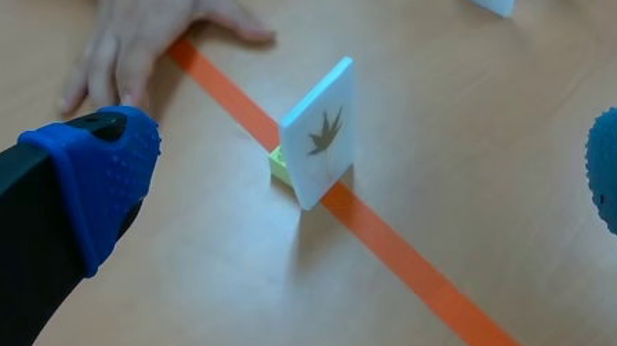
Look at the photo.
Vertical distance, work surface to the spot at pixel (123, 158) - 0.22 m
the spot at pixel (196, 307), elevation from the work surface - 0.00 m
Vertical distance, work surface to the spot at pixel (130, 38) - 0.03 m
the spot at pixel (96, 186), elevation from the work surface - 0.22 m
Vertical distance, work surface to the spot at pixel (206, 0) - 0.03 m
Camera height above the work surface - 0.30 m
